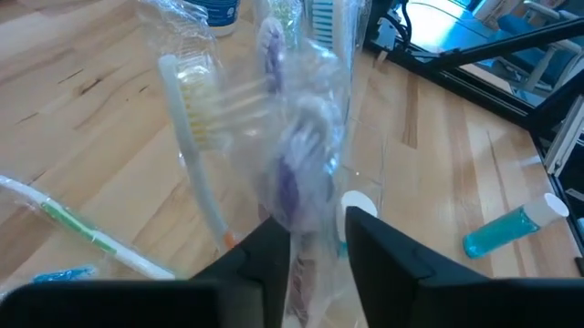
camera depth of the toothbrush located at (61,214): 7.8 inches
gripper-frame vertical shift to the blue label located at (228,17): Up: 4.2 inches
TCP to the blue label located at (228,17) along tool axis: 12.8 inches
side offset the blue label located at (228,17): Left: 3.8 inches
